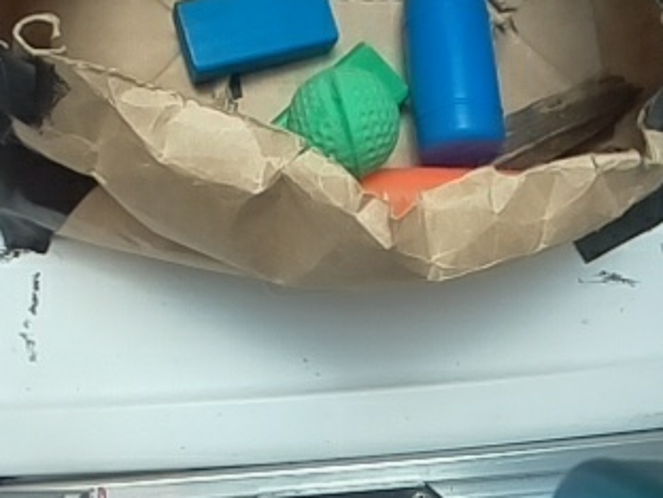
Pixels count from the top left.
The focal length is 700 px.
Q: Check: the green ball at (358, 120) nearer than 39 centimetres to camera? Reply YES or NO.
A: YES
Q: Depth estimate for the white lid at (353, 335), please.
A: It's about 30 centimetres away.
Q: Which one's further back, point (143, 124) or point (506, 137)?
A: I think point (506, 137).
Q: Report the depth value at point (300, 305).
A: That's 30 centimetres.
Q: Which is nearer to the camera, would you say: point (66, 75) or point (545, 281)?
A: Point (66, 75), it seems.
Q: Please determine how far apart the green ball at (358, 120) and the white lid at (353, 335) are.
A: It's about 9 centimetres.
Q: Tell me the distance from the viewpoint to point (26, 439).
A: About 28 centimetres.
